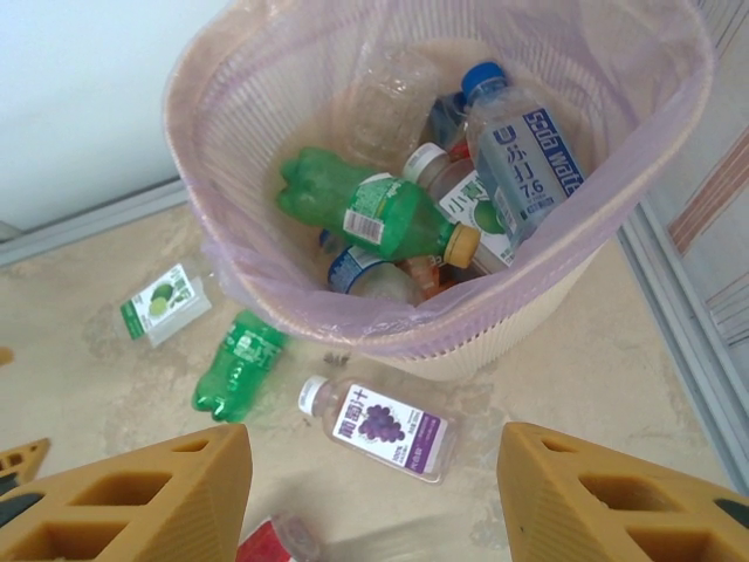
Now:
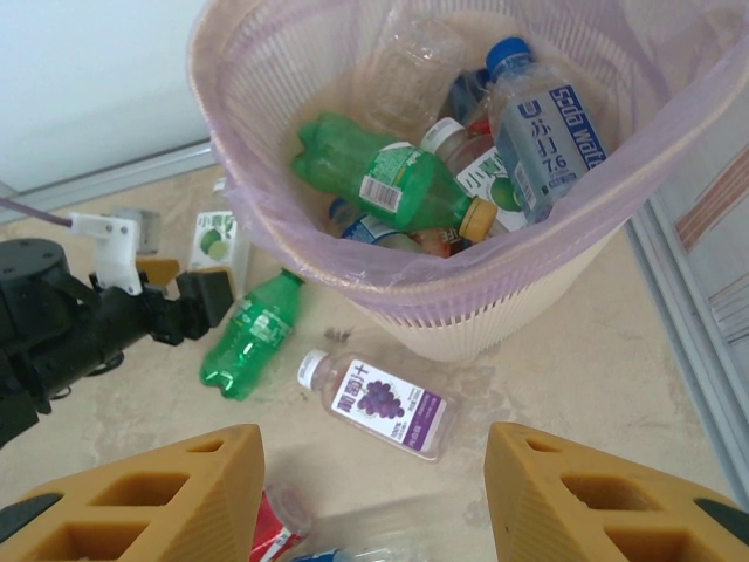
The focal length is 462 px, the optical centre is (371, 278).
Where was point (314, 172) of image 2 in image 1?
[298, 207]
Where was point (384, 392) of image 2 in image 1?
[384, 416]
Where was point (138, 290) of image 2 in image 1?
moved
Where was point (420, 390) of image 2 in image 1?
[419, 412]
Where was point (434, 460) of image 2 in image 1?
[437, 482]
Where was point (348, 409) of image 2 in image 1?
[349, 434]
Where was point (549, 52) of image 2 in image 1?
[522, 74]
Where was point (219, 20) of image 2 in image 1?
[192, 72]
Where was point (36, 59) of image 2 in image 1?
[30, 105]
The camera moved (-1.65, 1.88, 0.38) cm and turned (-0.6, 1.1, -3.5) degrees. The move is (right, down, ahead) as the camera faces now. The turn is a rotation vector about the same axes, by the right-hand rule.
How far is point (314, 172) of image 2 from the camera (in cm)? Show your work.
Match in image 1: (298, 207)
Lens distortion: small
Corrected for the turn = (298, 207) rotated by (0.6, -1.1, 3.5) degrees = (293, 197)
Disparity in y = 197 - 172 = 25 px
Pixels from centre = 197 - 278 = -81 px
Depth = (focal length * move down - pixels from centre * move ahead) / disparity = (462 * 1.88 - (-81) * 0.38) / 25 = (868.56 - (-30.78)) / 25 = 899.34 / 25 = 36.0 cm
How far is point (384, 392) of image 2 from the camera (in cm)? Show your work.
Match in image 1: (384, 416)
Lens distortion: small
Corrected for the turn = (384, 416) rotated by (0.6, -1.1, 3.5) degrees = (367, 411)
Disparity in y = 411 - 392 = 19 px
Pixels from centre = 411 - 278 = 133 px
Depth = (focal length * move down - pixels from centre * move ahead) / disparity = (462 * 1.88 - 133 * 0.38) / 19 = (868.56 - 50.54) / 19 = 818.02 / 19 = 43.1 cm
